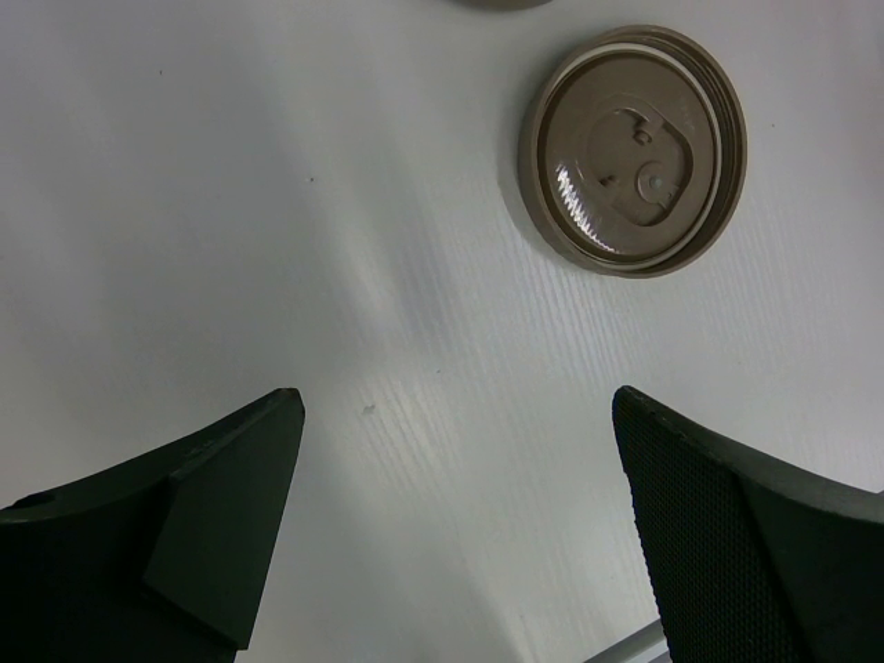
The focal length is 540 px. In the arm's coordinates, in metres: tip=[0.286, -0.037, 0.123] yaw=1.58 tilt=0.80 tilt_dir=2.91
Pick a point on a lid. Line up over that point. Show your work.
Lid: at (633, 148)
Where the gripper would land: (399, 351)
Error right in the picture: about 0.116 m
Error up in the picture: about 0.098 m
Picture right, in the arm's axes = (cos(yaw), sin(yaw)) = (cos(1.58), sin(1.58)) = (-0.009, 1.000)
Picture up, in the arm's axes = (-sin(yaw), cos(yaw)) = (-1.000, -0.009)
Move = error right * picture right + error up * picture up = 0.116 * (-0.009, 1.000) + 0.098 * (-1.000, -0.009) = (-0.099, 0.115) m
Target = tip + move = (0.286, -0.037) + (-0.099, 0.115) = (0.187, 0.078) m
Distance to move = sqrt((-0.099)^2 + 0.115^2) = 0.152 m
Lined up before the move (within 0.02 m)? 0.152 >= 0.02, so no
